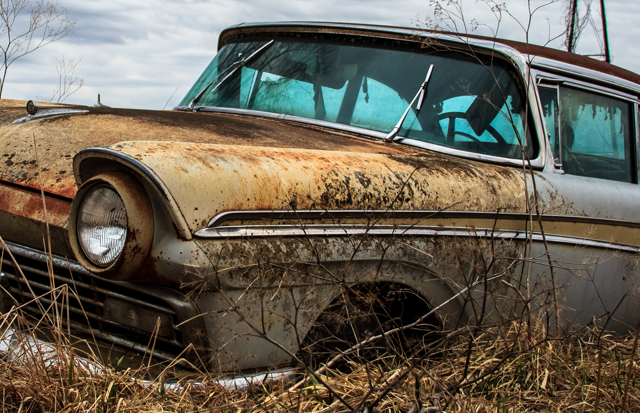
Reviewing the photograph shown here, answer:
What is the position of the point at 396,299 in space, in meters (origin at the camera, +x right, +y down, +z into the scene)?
(0.23, 0.27, 2.42)

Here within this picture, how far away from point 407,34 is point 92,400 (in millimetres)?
1924

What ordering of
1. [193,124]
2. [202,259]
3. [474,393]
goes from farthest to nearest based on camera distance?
1. [193,124]
2. [474,393]
3. [202,259]

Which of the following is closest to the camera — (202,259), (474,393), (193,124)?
(202,259)

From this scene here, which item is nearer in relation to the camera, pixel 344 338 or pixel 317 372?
pixel 317 372

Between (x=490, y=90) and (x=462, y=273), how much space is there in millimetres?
908

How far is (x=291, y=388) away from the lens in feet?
6.91

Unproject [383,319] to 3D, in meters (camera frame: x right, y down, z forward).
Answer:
(0.19, 0.34, 2.47)

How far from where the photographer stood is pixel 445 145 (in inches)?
118

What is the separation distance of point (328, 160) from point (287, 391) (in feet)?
2.18

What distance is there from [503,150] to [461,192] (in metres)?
0.55

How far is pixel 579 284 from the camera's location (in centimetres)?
308

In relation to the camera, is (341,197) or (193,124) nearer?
(341,197)

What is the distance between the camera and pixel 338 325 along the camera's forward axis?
230 centimetres

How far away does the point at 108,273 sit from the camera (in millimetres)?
1938

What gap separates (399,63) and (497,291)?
3.30 ft

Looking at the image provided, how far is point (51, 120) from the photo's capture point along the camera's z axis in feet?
9.26

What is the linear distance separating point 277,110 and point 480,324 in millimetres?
1422

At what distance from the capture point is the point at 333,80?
336 cm

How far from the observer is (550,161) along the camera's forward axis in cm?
312

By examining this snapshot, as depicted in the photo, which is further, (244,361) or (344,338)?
(344,338)

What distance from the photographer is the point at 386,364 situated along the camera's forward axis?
8.30 feet

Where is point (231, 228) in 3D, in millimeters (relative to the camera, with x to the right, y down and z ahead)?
(-221, 55, 1979)
